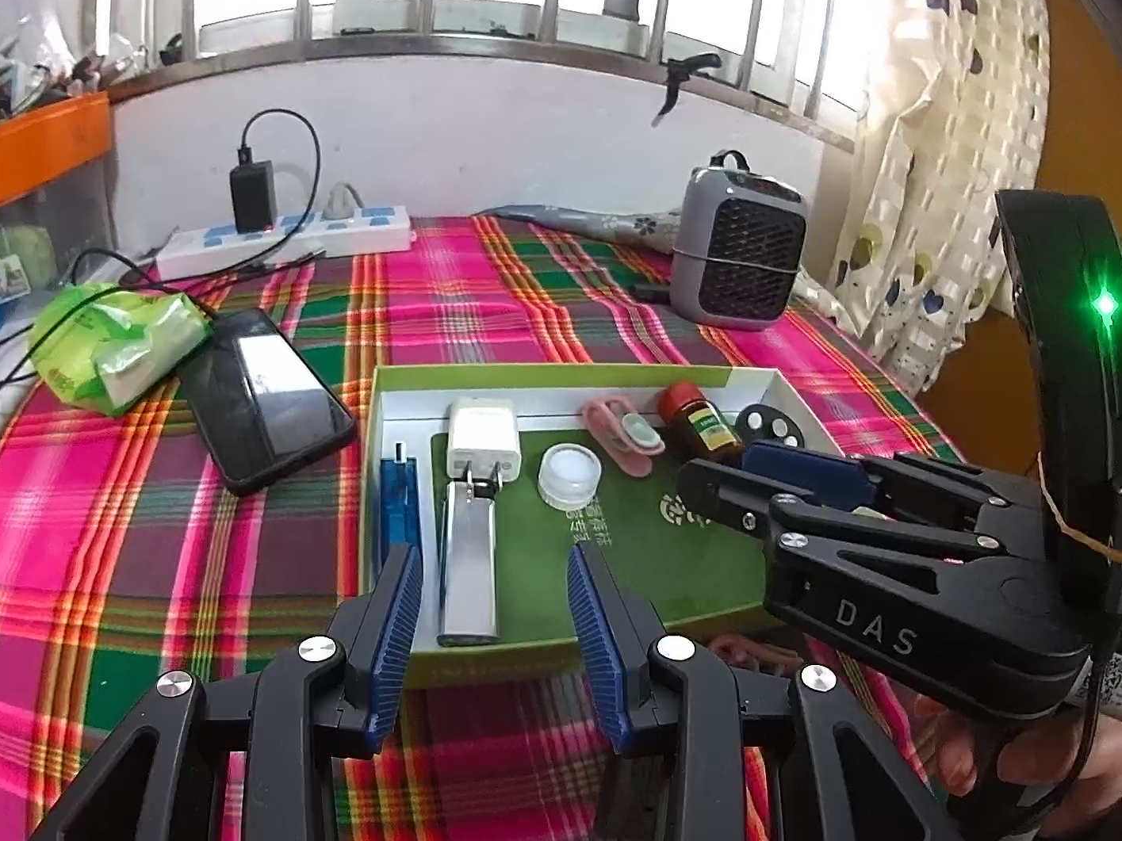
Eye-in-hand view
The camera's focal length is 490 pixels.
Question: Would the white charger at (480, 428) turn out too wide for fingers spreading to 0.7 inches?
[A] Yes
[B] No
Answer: [A]

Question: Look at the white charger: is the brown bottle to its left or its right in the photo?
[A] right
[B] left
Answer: [A]

